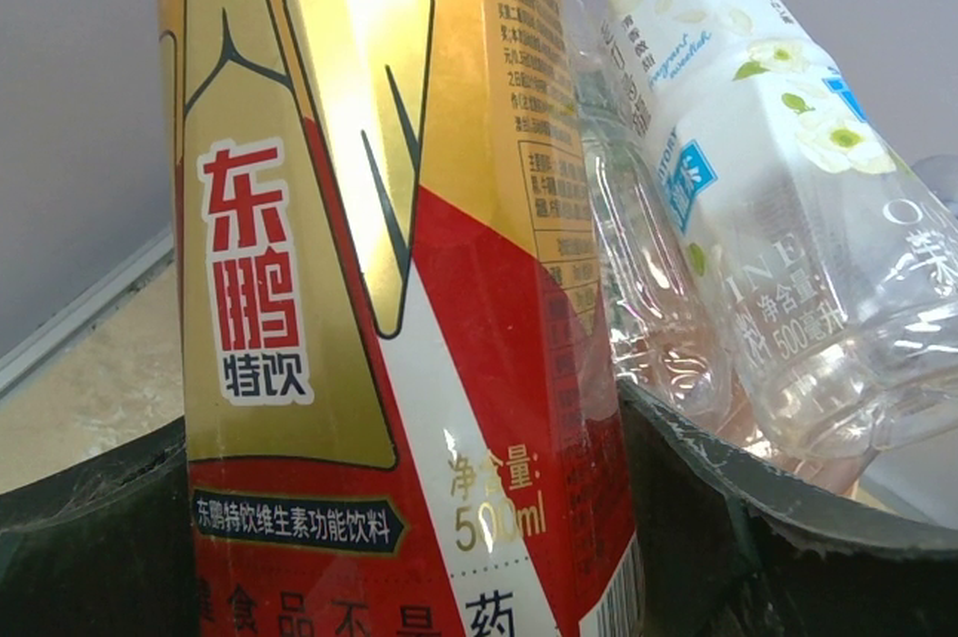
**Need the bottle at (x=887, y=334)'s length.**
157 mm

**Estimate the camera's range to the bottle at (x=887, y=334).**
141 mm

